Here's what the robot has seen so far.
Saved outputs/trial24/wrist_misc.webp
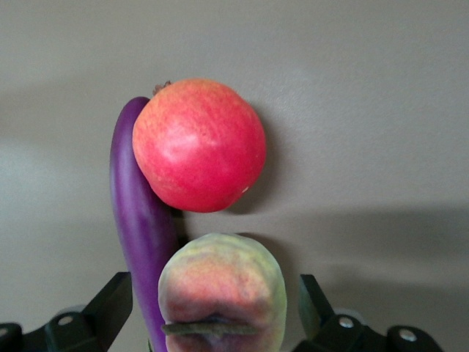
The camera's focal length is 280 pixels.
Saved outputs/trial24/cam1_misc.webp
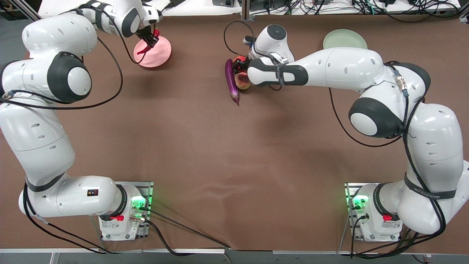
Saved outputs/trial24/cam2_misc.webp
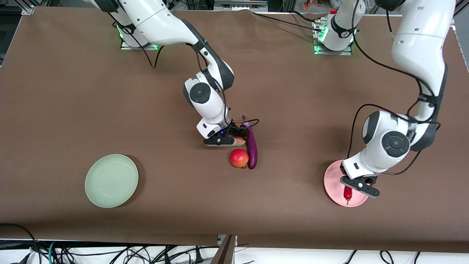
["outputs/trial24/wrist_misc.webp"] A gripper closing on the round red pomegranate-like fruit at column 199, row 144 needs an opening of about 74 mm.
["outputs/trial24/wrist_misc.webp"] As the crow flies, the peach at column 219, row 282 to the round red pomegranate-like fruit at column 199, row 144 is 73 mm.
